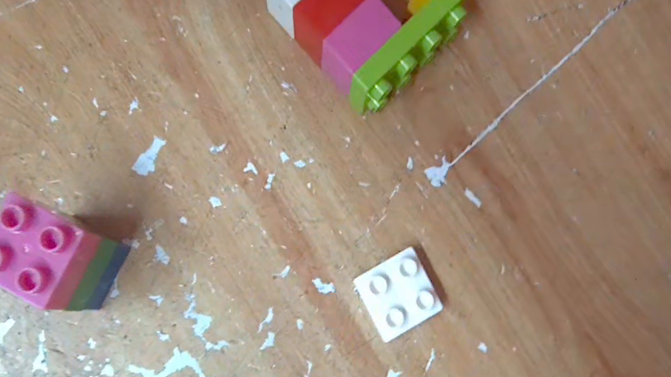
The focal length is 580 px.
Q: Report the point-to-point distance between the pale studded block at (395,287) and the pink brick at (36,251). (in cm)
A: 15.2
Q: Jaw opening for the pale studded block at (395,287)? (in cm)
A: 3.3
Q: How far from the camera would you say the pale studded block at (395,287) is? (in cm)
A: 27.8
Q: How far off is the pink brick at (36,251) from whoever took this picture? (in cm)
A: 22.0
